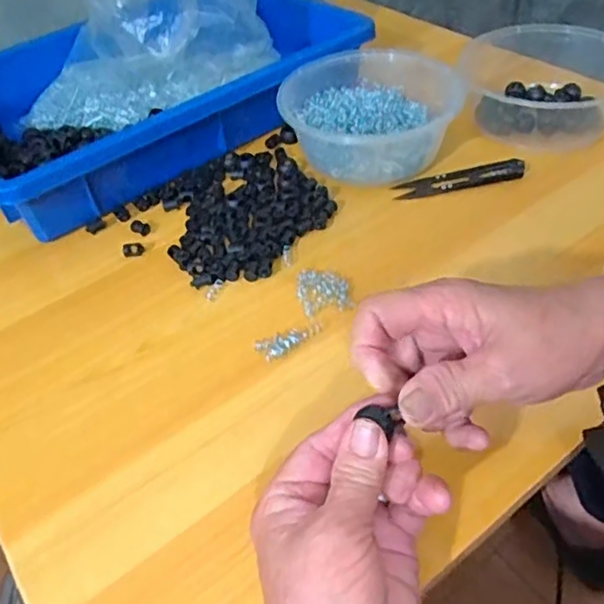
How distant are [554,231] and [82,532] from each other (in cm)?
35.6

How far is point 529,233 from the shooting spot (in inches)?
16.95

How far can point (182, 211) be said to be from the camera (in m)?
0.478

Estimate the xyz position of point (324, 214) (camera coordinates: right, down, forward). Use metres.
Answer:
(0.017, -0.066, 0.458)

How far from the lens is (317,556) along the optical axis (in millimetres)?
223

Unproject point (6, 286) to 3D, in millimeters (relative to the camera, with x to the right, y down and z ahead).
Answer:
(-215, -11, 443)

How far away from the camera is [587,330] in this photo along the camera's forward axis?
237 millimetres

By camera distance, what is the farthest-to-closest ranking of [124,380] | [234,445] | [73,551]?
[124,380] > [234,445] > [73,551]

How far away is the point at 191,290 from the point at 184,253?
0.035 meters

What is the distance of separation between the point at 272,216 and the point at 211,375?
140 mm

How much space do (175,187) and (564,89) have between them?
349 mm

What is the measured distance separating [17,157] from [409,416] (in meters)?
0.427

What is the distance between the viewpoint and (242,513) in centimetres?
30.6

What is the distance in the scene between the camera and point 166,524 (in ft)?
0.996

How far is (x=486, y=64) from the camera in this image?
0.631 m

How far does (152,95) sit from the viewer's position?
0.561 meters

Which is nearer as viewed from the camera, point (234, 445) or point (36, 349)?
point (234, 445)

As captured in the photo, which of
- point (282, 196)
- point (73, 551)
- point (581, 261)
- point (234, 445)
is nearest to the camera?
point (73, 551)

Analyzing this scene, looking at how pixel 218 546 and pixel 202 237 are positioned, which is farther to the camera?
pixel 202 237

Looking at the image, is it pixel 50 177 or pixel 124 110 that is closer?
pixel 50 177

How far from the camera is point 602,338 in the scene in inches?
9.29

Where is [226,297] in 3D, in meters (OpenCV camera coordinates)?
(-0.051, -0.003, 0.409)
